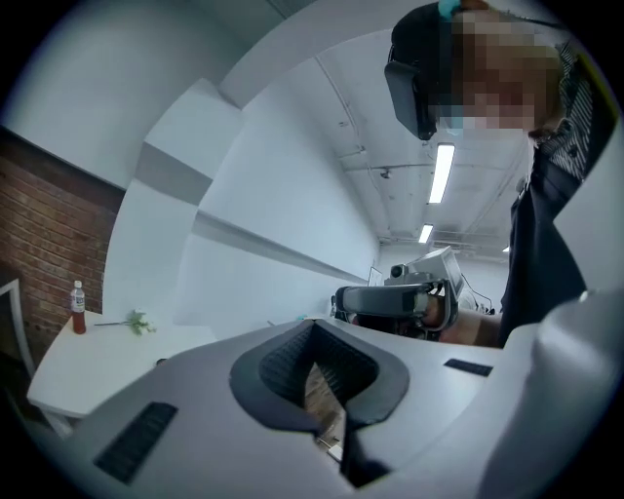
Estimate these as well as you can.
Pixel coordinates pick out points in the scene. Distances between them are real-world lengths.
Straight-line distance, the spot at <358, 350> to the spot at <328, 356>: 3.3 centimetres.
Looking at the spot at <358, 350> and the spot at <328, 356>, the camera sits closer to the spot at <358, 350>.
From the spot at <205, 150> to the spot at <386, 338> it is 79.7 centimetres.
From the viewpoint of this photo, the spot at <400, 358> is 5.2 centimetres away.
